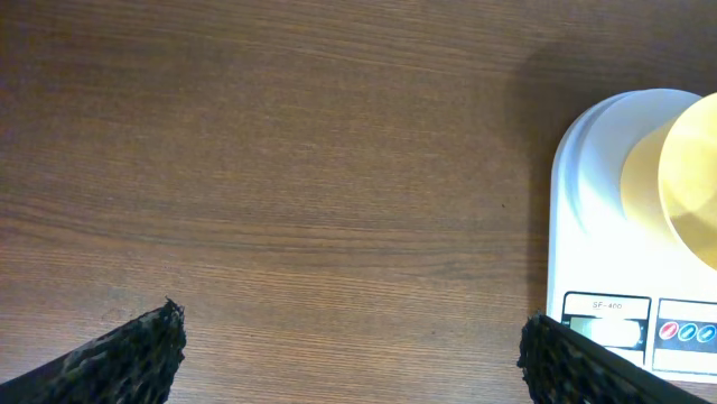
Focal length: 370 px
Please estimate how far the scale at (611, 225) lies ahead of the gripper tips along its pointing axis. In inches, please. 6.2 inches.
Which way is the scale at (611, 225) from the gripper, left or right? Right.
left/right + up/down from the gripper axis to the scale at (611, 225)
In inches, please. 7.2 inches right, 2.2 inches down.
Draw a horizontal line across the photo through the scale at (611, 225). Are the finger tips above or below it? Below.
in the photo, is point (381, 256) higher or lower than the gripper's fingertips Higher.
